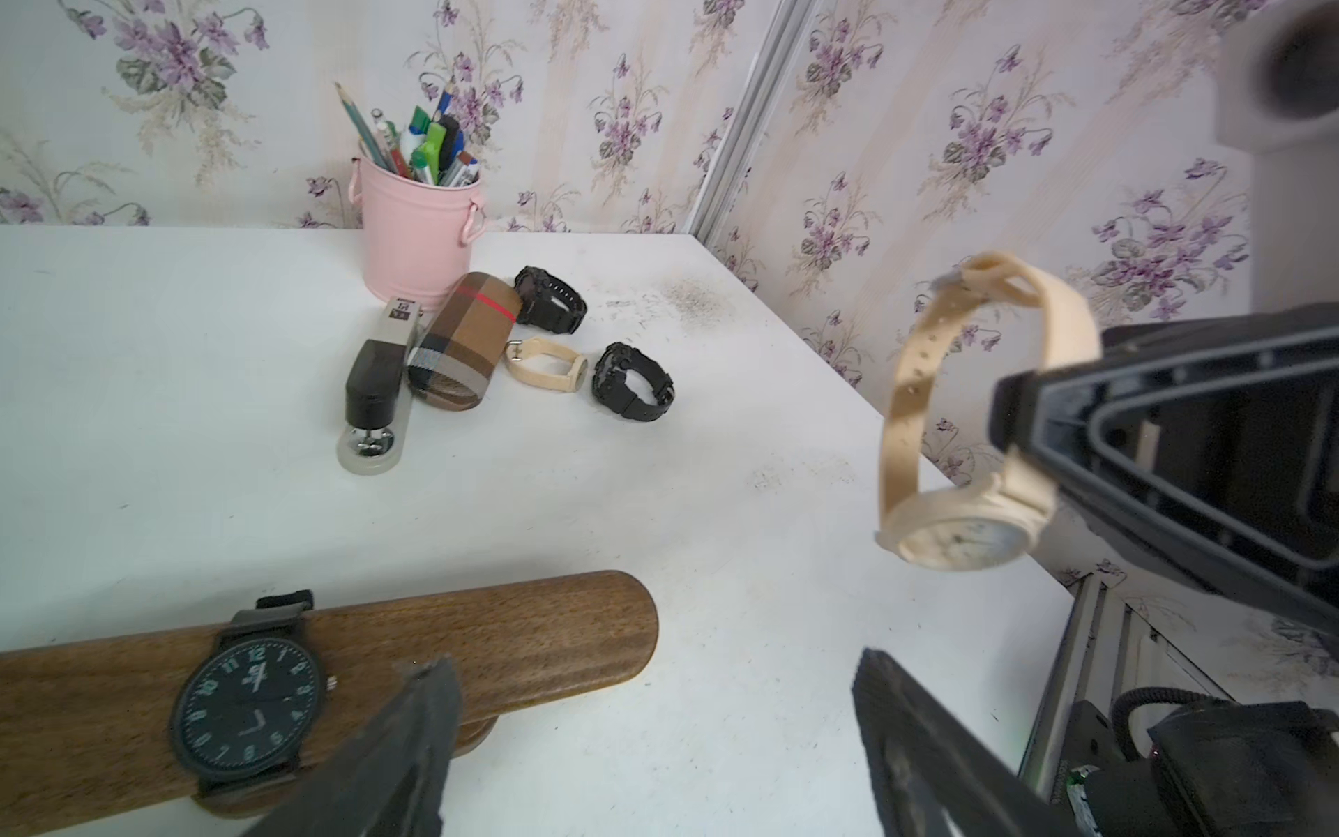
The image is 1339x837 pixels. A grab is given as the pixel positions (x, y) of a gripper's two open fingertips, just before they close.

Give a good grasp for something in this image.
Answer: [[590, 366], [677, 407]]

